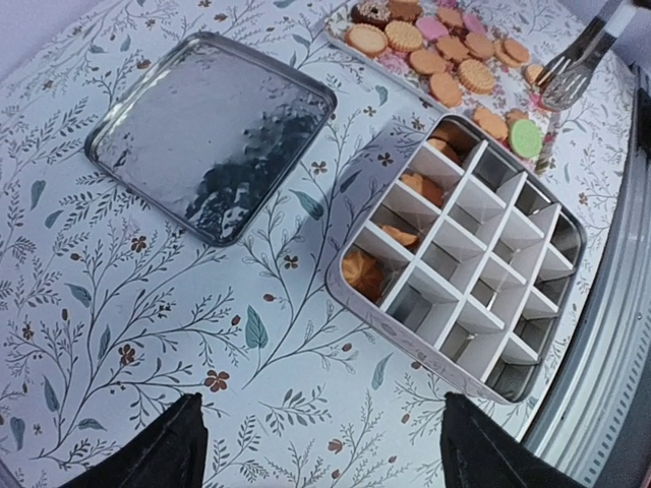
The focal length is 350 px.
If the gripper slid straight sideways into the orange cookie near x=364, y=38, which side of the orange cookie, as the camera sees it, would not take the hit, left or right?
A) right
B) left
A
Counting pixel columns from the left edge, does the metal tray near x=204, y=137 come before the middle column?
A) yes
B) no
A
